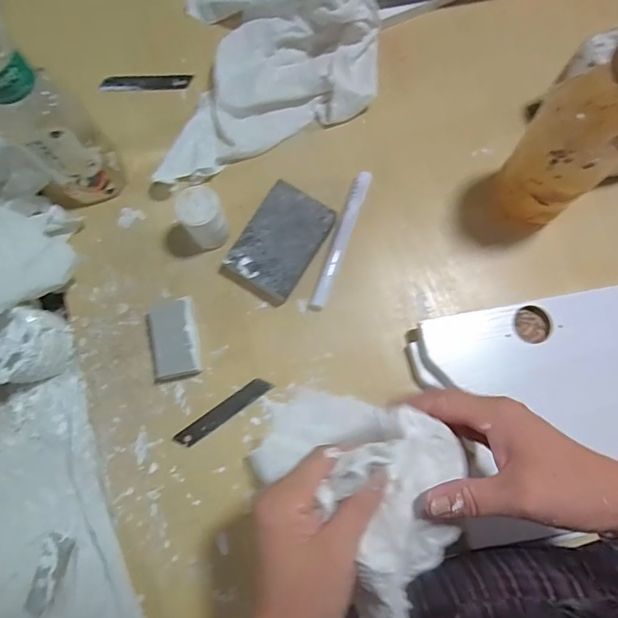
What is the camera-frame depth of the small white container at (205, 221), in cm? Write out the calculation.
Edge pixels: (189, 187), (212, 250)
True size parallel to the image plane ≈ 6.3 cm
Size in the image = √((212 - 189)² + (250 - 187)²) = 67 px
Focal length ≈ 460 px
Distance from the camera = focal length · true size / size in the image = 460 · 6.3 / 67 = 43.3 cm
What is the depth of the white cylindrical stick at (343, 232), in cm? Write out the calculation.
Edge pixels: (366, 171), (315, 310)
True size parallel to the image plane ≈ 14.3 cm
Size in the image = √((366 - 315)² + (310 - 171)²) = 148 px
Distance from the camera = focal length · true size / size in the image = 460 · 14.3 / 148 = 44.4 cm
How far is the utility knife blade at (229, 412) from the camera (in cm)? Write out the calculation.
Edge pixels: (179, 443), (266, 381)
True size parallel to the image plane ≈ 9.9 cm
Size in the image = √((266 - 179)² + (443 - 381)²) = 107 px
Distance from the camera = focal length · true size / size in the image = 460 · 9.9 / 107 = 42.6 cm
